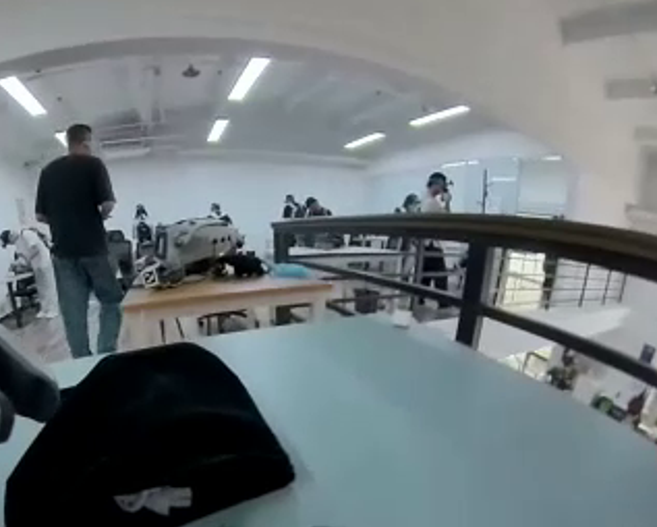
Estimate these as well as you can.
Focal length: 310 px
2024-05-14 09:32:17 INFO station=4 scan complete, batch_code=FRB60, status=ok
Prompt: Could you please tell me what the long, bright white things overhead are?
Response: Ceiling lights

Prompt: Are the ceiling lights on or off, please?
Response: They are on

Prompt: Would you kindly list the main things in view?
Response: There are several people, tables, a dark railing, ceiling lights, a black cloth item and a bulky grey object.

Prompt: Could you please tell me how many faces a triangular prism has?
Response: A triangular prism has five faces.

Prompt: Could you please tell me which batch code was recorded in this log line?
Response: FRB60

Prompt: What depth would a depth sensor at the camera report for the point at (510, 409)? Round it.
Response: 37 centimeters.

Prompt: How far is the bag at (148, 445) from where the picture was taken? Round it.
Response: 19 centimeters.

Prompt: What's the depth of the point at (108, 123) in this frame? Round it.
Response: 517 centimeters.

